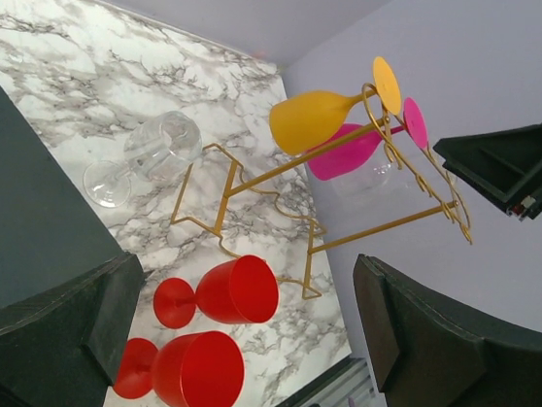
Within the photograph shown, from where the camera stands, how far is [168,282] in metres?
0.56

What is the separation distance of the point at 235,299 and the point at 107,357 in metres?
0.34

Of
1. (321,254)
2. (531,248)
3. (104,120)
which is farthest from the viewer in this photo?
(321,254)

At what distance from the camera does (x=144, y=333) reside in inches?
20.10

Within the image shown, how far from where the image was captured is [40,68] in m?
0.50

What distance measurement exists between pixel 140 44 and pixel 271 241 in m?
0.43

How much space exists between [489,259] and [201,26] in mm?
709

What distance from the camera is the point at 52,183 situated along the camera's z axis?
1.416 feet

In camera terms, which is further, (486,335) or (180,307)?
(180,307)

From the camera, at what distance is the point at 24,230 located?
0.40 metres

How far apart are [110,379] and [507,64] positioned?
80.7cm

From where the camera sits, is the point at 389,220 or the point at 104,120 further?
the point at 389,220

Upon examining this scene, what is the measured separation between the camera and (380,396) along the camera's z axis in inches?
34.08

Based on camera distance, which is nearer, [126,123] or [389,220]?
[126,123]

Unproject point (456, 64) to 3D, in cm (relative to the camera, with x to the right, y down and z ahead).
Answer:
(35.8, -26.9, 74.8)

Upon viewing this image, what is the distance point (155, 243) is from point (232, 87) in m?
0.40

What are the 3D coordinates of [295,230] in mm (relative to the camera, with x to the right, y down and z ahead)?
(54, 60, 834)

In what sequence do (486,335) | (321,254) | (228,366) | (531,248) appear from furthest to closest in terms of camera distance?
(321,254) > (531,248) > (228,366) > (486,335)

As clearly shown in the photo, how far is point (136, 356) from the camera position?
19.21 inches

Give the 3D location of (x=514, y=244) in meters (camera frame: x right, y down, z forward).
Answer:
(0.439, 0.074, 0.687)

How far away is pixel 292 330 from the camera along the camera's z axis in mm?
737

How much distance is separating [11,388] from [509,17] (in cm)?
86.1

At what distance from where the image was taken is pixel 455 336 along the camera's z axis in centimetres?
7.5
